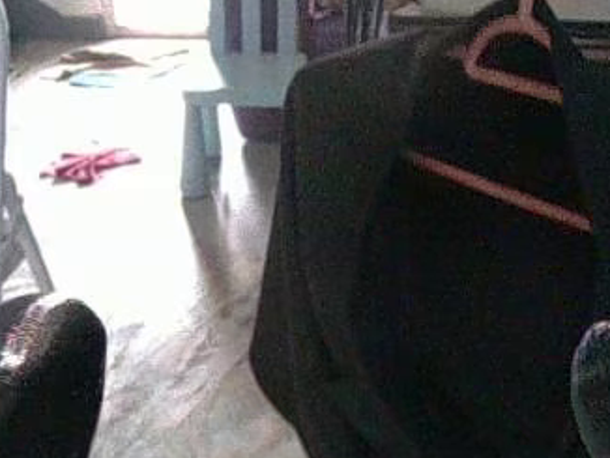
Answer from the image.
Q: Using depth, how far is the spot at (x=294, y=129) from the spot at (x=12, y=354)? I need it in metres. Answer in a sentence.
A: A string stretched from the spot at (x=294, y=129) to the spot at (x=12, y=354) would measure 0.48 m.
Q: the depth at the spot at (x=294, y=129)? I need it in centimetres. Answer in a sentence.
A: The spot at (x=294, y=129) sits 55 cm from the camera.
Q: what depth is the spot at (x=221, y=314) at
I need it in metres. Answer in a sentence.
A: Looking through the camera, the spot at (x=221, y=314) is about 1.37 m away.
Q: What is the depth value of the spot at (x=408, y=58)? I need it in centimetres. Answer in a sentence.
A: The distance from the camera to the spot at (x=408, y=58) is 46 cm.
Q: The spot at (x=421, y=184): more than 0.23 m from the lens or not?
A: yes
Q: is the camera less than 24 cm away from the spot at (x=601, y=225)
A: no
